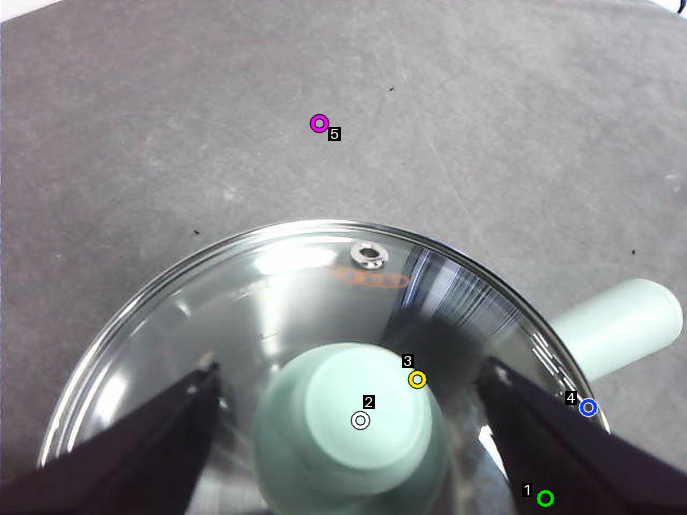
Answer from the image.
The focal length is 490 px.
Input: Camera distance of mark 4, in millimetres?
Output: ~148 millimetres.
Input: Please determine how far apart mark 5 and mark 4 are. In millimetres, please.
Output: ~323 millimetres.
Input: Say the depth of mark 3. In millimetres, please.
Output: ~111 millimetres.
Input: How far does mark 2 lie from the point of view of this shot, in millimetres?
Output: ~101 millimetres.
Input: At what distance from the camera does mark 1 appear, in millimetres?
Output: ~89 millimetres.
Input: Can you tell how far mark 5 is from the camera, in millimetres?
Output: ~412 millimetres.
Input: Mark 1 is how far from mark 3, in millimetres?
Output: ~34 millimetres.
